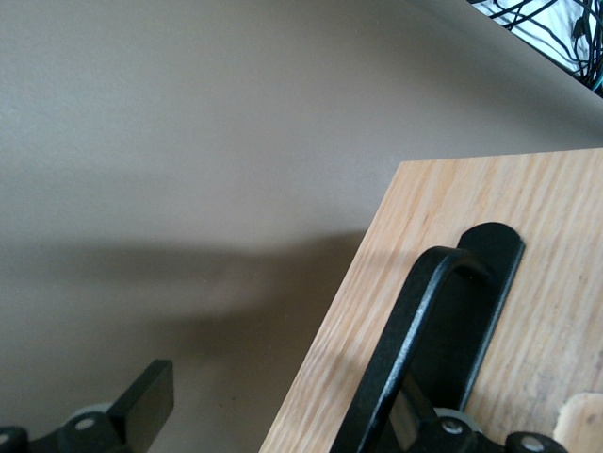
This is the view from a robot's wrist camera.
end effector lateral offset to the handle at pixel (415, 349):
right by 5.1 cm
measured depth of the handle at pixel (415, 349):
12.8 cm
